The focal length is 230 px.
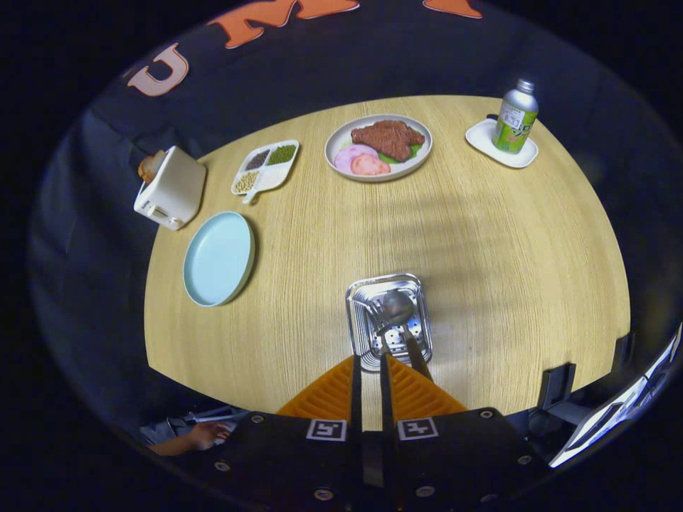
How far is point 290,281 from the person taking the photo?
1.206ft

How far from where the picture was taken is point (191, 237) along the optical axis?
1.676ft

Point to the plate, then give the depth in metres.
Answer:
(218, 259), 0.433 metres

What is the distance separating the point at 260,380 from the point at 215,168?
66.5 centimetres

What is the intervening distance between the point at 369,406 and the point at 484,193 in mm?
412

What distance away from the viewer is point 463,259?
0.29 metres

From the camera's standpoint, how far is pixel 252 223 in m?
0.44

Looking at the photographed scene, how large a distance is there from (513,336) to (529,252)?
14.3 centimetres

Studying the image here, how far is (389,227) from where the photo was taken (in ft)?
1.13

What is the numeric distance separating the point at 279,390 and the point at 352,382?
296 mm

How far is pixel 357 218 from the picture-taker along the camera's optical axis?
0.37m

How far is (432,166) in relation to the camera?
1.173 feet

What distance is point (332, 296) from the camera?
33.6 centimetres

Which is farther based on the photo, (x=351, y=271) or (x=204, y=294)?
(x=204, y=294)

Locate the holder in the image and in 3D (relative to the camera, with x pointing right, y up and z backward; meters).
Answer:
(389, 321), at (0.058, -0.092, -0.274)

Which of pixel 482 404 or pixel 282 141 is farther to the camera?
pixel 282 141

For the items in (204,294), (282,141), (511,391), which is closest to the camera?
(511,391)

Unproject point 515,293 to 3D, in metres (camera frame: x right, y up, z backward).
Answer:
(0.236, -0.057, -0.251)

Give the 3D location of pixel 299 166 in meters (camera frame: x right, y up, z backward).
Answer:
(-0.092, 0.218, -0.457)
